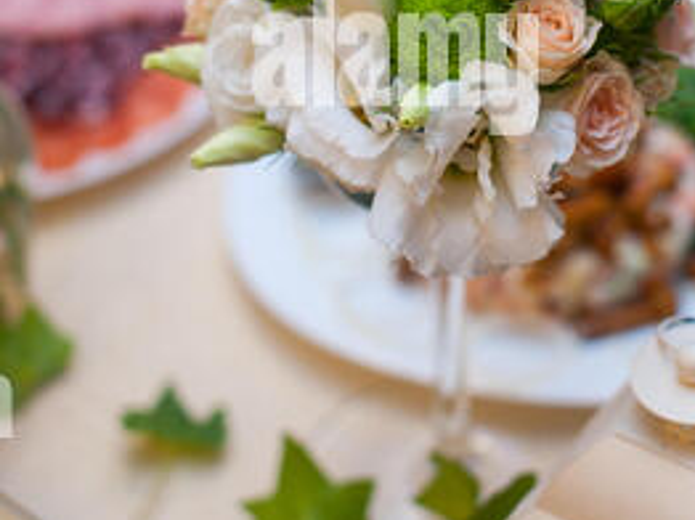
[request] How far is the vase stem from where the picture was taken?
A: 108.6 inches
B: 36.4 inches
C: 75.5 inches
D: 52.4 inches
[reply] B
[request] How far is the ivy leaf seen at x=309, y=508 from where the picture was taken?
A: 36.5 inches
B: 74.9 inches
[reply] A
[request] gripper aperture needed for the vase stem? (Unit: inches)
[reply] 0.4 inches
